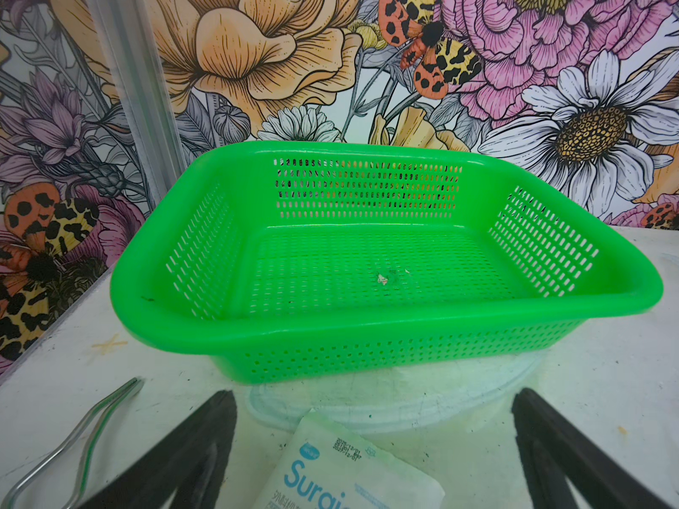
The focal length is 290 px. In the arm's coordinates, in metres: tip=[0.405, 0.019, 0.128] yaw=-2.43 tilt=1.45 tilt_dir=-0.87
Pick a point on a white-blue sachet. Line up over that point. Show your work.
White-blue sachet: at (352, 471)
Going straight down, the gripper lands: below the picture
Error right in the picture ≈ -0.001 m
Error up in the picture ≈ 0.022 m
Picture right, in the arm's axes = (cos(yaw), sin(yaw)) = (cos(-2.43), sin(-2.43)) = (-0.757, -0.653)
Picture up, in the arm's axes = (-sin(yaw), cos(yaw)) = (0.653, -0.757)
Move = error right · picture right + error up · picture up = -0.001 · (-0.757, -0.653) + 0.022 · (0.653, -0.757) = (0.015, -0.016) m
Target = tip + move = (0.405, 0.019) + (0.015, -0.016) = (0.420, 0.003) m
Length of the move = √(0.015² + (-0.016)²) = 0.022 m
Already lined up (within 0.02 m)? 0.022 ≥ 0.02, so no
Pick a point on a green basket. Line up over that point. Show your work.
Green basket: at (376, 325)
Going straight down, the gripper lands: below the picture
Error right in the picture ≈ 0.003 m
Error up in the picture ≈ 0.053 m
Picture right, in the arm's axes = (cos(yaw), sin(yaw)) = (cos(-2.43), sin(-2.43)) = (-0.757, -0.653)
Picture up, in the arm's axes = (-sin(yaw), cos(yaw)) = (0.653, -0.757)
Move = error right · picture right + error up · picture up = 0.003 · (-0.757, -0.653) + 0.053 · (0.653, -0.757) = (0.032, -0.042) m
Target = tip + move = (0.405, 0.019) + (0.032, -0.042) = (0.437, -0.023) m
Length of the move = √(0.032² + (-0.042)²) = 0.053 m
Already lined up (within 0.02 m)? 0.053 ≥ 0.02, so no
